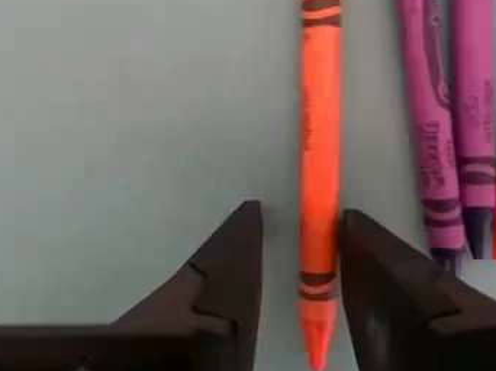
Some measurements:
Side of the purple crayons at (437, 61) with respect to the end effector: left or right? right
